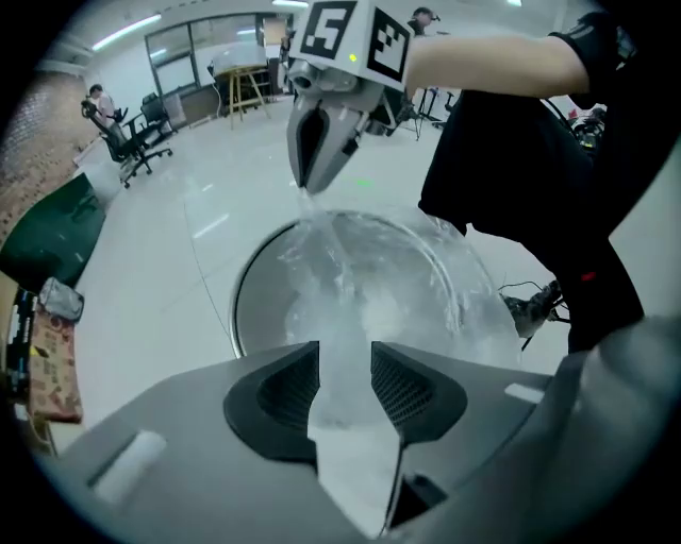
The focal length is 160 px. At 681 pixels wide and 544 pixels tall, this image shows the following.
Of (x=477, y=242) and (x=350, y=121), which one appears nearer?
(x=350, y=121)

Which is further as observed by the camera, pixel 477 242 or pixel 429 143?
pixel 429 143

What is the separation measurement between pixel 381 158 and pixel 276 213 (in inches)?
31.53

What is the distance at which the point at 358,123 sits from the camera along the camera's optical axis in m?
0.118

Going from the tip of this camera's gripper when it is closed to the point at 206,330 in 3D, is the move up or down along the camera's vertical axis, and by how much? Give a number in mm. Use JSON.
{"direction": "down", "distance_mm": 137}

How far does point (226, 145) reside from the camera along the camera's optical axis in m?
1.035

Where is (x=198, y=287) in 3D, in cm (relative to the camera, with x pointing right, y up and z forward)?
(-48.8, -6.9, 43.5)

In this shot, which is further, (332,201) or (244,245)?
(332,201)

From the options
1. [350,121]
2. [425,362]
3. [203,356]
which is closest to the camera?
[425,362]

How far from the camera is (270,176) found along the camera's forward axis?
2.468ft

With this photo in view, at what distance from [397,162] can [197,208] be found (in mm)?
1219

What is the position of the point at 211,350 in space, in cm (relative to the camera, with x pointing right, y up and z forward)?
(-37.3, -23.7, 35.2)

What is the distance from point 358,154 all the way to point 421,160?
50.6 cm

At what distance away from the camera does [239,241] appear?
535 mm

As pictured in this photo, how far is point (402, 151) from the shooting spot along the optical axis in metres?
1.066

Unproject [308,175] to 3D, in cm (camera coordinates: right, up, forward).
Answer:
(-3.9, 10.3, 16.5)

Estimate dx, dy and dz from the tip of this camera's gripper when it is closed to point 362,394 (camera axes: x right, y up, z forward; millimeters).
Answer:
(40, -260, 222)

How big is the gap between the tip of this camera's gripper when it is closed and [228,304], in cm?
47.8

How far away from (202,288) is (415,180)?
115.6 cm

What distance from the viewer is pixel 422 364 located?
60 millimetres

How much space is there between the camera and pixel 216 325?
387 millimetres

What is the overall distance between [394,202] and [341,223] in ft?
1.941

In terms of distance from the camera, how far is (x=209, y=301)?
1.376ft

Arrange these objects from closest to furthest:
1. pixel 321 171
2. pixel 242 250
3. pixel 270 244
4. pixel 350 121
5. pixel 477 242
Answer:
pixel 350 121 → pixel 321 171 → pixel 270 244 → pixel 242 250 → pixel 477 242

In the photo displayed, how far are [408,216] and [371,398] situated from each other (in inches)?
26.76

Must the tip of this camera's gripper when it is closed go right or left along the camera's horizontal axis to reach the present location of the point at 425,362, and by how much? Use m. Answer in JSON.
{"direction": "right", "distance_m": 0.029}

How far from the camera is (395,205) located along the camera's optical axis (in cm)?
69.7
